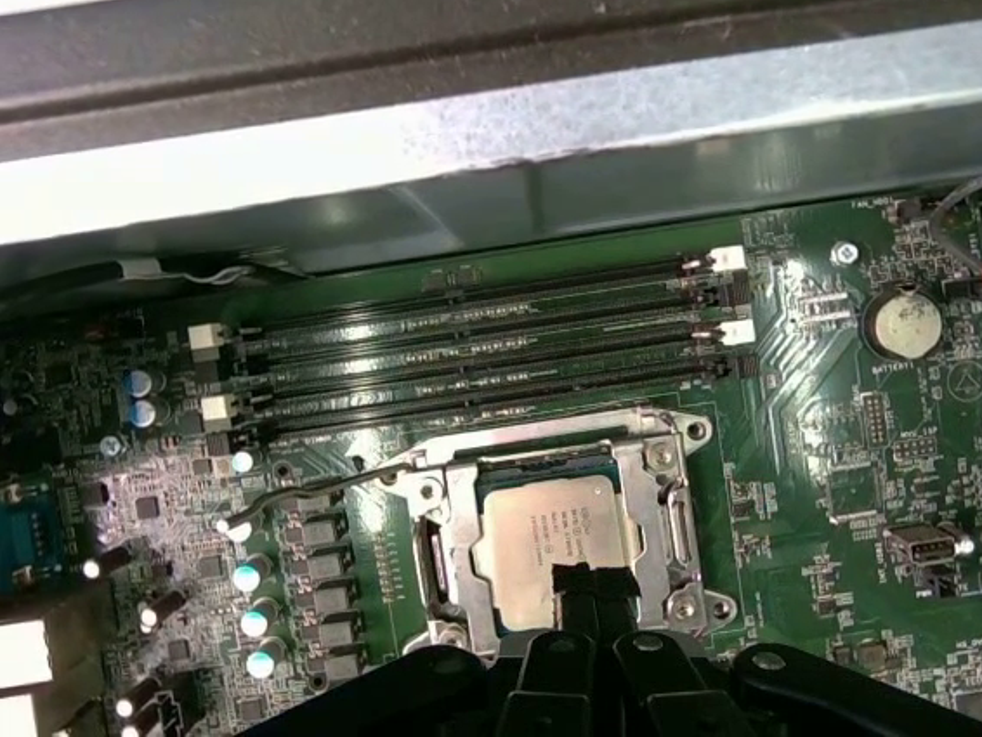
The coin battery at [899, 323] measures 0.9 inches across.
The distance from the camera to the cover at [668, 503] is 8.0 inches.
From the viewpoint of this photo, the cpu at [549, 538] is 7.9 inches away.
